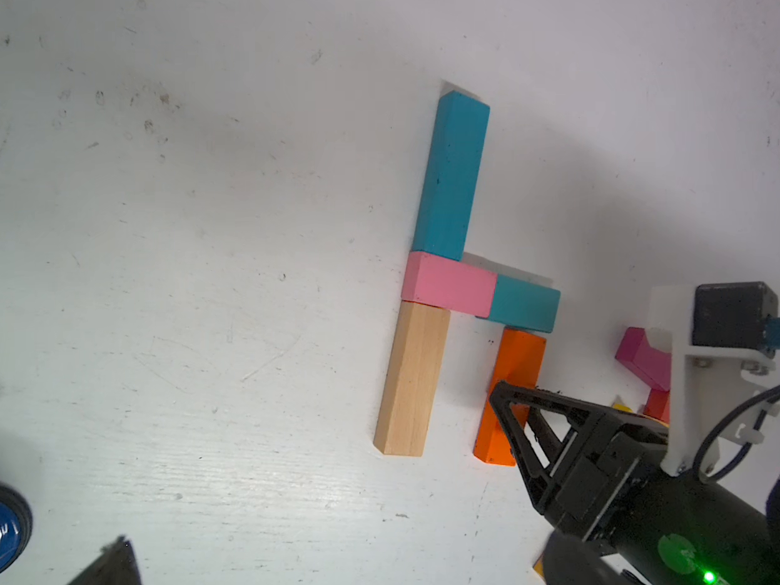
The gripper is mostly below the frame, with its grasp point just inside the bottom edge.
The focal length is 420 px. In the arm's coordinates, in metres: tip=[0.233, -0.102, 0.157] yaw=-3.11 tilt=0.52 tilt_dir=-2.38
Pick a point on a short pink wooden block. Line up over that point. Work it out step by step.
Short pink wooden block: at (445, 283)
Spot straight below the gripper: (242, 385)
Error right in the picture ~ 0.122 m
Error up in the picture ~ 0.050 m
Picture right, in the arm's axes = (cos(yaw), sin(yaw)) = (cos(-3.11), sin(-3.11)) = (-1.000, -0.032)
Picture up, in the arm's axes = (-sin(yaw), cos(yaw)) = (0.032, -1.000)
Move = error right * picture right + error up * picture up = 0.122 * (-1.000, -0.032) + 0.050 * (0.032, -1.000) = (-0.120, -0.054) m
Goal = tip + move = (0.233, -0.102) + (-0.120, -0.054) = (0.113, -0.156) m
Distance to move = sqrt((-0.120)**2 + (-0.054)**2) = 0.132 m
Already lined up (within 0.02 m)? 0.132 >= 0.02, so no
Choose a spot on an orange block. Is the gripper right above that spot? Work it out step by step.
Orange block: at (520, 353)
Spot straight below the gripper: (242, 385)
Error right in the picture ~ 0.190 m
Error up in the picture ~ 0.002 m
Picture right, in the arm's axes = (cos(yaw), sin(yaw)) = (cos(-3.11), sin(-3.11)) = (-1.000, -0.032)
Picture up, in the arm's axes = (-sin(yaw), cos(yaw)) = (0.032, -1.000)
Move = error right * picture right + error up * picture up = 0.190 * (-1.000, -0.032) + 0.002 * (0.032, -1.000) = (-0.190, -0.008) m
Goal = tip + move = (0.233, -0.102) + (-0.190, -0.008) = (0.043, -0.110) m
Distance to move = sqrt((-0.190)**2 + (-0.008)**2) = 0.190 m
Lined up (within 0.02 m)? 0.190 >= 0.02, so no
